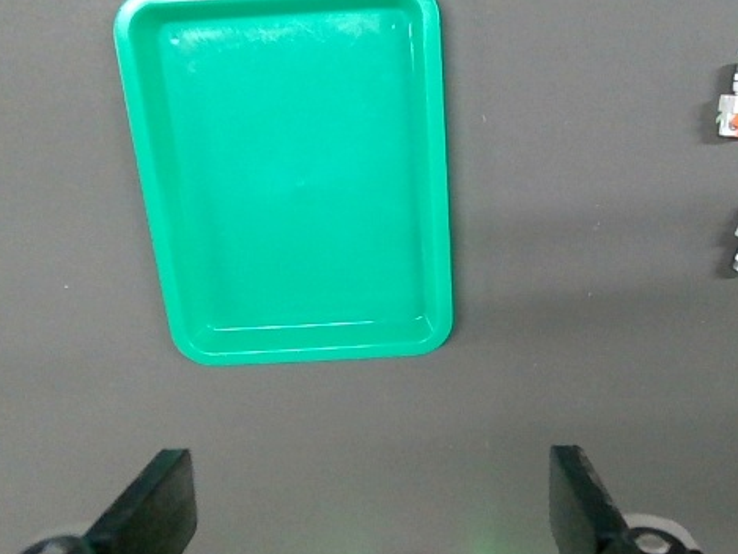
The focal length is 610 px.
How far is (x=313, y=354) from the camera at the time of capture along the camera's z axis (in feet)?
1.921

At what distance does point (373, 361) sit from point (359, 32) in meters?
0.308

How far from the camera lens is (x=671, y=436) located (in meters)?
0.619

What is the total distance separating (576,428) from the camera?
0.623m

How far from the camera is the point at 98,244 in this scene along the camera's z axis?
0.591m

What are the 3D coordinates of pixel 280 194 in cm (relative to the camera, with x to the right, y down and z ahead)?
(-8.0, -7.6, 56.1)

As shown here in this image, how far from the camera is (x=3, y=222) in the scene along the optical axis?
59.0cm

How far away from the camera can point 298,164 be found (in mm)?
551

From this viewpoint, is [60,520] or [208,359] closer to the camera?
[208,359]

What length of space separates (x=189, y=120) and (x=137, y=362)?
0.251m

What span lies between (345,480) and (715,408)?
0.394 m

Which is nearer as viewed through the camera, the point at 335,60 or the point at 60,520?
the point at 335,60

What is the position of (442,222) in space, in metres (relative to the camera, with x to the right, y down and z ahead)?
(0.065, -0.048, 0.531)

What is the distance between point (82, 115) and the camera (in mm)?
551

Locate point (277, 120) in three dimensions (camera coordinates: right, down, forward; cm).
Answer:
(-8.0, -13.8, 54.0)

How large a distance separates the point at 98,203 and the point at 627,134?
0.485 meters

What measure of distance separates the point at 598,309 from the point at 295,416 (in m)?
0.324

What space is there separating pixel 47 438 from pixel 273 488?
241mm

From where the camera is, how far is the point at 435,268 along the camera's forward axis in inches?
21.52

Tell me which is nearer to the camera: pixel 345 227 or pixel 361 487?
pixel 345 227

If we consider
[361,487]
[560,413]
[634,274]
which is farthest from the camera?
[361,487]

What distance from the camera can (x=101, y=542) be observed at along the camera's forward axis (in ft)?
0.393

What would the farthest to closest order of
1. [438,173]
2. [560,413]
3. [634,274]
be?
[560,413] → [634,274] → [438,173]
